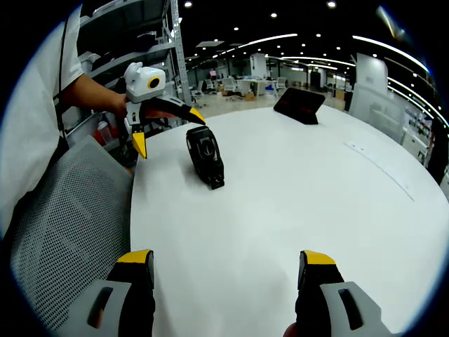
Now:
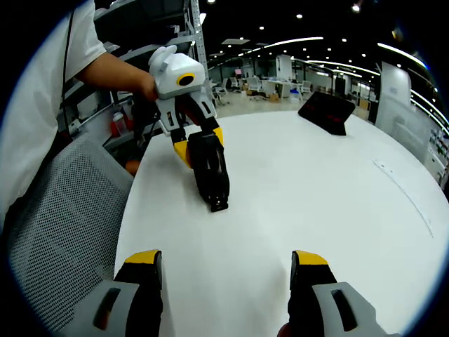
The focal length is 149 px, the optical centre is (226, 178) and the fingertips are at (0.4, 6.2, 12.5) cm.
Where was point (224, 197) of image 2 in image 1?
[221, 177]
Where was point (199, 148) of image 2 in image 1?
[197, 140]
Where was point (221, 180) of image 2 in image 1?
[217, 165]
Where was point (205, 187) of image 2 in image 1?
[205, 171]
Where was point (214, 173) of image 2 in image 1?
[211, 159]
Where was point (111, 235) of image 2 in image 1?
[119, 230]
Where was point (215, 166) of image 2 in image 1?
[211, 152]
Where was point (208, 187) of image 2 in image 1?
[208, 171]
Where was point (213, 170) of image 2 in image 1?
[210, 156]
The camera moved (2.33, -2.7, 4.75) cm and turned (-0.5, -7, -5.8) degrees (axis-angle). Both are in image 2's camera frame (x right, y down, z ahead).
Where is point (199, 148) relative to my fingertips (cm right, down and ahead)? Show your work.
Match in image 1: (197, 140)
Lens distortion: small
Corrected for the turn = (197, 140) rotated by (0.5, 7, 5.8) degrees = (219, 137)
Parallax in x = 219 - 199 = 20 px
Pixels from centre = 219 - 226 = -7 px
Depth = (focal length * move right - pixels from centre * move ahead) / parallax = (149 * 2.33 - (-7) * 4.75) / 20 = (347.17 - (-33.25)) / 20 = 380.42 / 20 = 19.0 cm
Right of the camera = (x - centre x) * depth / focal length = (199 - 226) * 19.0 / 149 = -3.4 cm
Down from the camera = (y - centre y) * depth / focal length = (148 - 178) * 19.0 / 149 = -3.8 cm
From the fingertips = (right, down, depth) - fingertips = (-3.4, -3.8, 19.0) - (0.4, 6.2, 12.5) = (-3.8, -10.0, 6.5) cm
Between the fingers? no
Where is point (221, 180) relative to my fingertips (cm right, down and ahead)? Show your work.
Match in image 1: (217, 165)
Lens distortion: small
Corrected for the turn = (217, 165) rotated by (0.5, 7, 5.8) degrees = (237, 164)
Parallax in x = 237 - 221 = 16 px
Pixels from centre = 237 - 226 = 11 px
Depth = (focal length * move right - pixels from centre * move ahead) / parallax = (149 * 2.33 - 11 * 4.75) / 16 = (347.17 - 52.25) / 16 = 294.92 / 16 = 18.4 cm
Right of the camera = (x - centre x) * depth / focal length = (221 - 226) * 18.4 / 149 = -0.6 cm
Down from the camera = (y - centre y) * depth / focal length = (180 - 178) * 18.4 / 149 = 0.2 cm
From the fingertips = (right, down, depth) - fingertips = (-0.6, 0.2, 18.4) - (0.4, 6.2, 12.5) = (-1.0, -6.0, 5.9) cm
Between the fingers? no
